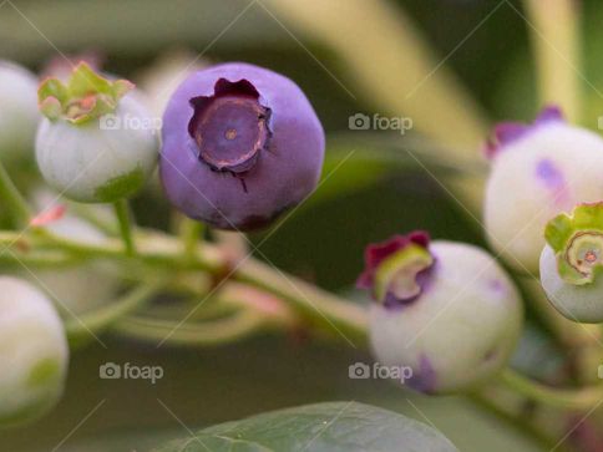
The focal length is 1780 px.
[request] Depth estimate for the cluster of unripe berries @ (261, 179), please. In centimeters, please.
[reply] 13.8 cm
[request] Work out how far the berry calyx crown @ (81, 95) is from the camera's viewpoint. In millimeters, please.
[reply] 141 mm
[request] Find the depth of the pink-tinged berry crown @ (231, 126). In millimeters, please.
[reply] 136 mm
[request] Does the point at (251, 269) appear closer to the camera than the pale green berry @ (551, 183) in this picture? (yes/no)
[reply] no
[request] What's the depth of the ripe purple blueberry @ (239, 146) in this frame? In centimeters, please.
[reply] 13.6 cm
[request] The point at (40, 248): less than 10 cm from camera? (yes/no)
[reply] no
